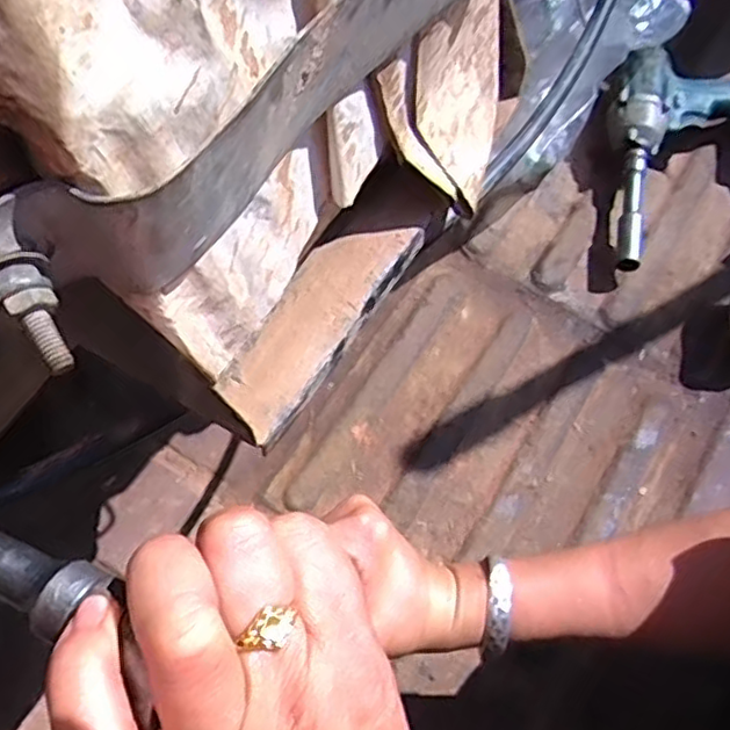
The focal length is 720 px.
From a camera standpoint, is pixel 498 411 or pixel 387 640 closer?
pixel 387 640

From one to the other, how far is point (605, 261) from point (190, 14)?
623 mm

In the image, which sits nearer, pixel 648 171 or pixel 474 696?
pixel 474 696

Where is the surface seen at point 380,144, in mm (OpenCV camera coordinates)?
(5, -73, 247)

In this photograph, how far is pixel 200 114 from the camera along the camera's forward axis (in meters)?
0.161

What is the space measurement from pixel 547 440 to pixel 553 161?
0.297 metres

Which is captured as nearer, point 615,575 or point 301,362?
point 301,362

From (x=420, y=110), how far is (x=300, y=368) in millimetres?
99

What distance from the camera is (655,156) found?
0.757m

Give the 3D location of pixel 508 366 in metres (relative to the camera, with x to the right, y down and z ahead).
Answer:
(0.133, 0.001, 0.663)

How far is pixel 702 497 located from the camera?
610 mm

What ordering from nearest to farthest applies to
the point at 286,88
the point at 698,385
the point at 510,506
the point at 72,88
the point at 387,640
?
1. the point at 72,88
2. the point at 286,88
3. the point at 387,640
4. the point at 510,506
5. the point at 698,385

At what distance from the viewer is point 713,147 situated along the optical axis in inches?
30.84

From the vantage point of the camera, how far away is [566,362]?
2.186 feet

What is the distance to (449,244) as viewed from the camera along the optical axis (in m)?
0.719

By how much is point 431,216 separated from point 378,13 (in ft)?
0.328

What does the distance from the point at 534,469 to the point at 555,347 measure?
0.409 feet

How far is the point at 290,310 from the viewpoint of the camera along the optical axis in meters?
0.264

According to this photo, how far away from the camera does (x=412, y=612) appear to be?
0.343 metres

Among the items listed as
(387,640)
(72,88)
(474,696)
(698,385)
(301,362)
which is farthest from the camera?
(698,385)

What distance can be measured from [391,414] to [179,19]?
511mm

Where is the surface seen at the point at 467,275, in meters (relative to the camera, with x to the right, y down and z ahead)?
(0.099, -0.085, 0.704)

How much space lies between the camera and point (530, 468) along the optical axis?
61.4 centimetres
